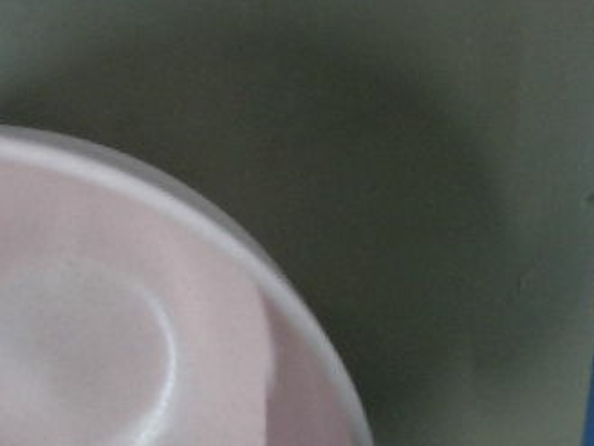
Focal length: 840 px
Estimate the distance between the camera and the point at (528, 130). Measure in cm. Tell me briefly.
Roughly 16.6 cm.
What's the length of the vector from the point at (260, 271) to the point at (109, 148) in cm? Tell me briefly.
Estimated: 6.1 cm.
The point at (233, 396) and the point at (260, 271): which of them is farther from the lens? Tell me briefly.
The farther one is the point at (233, 396).
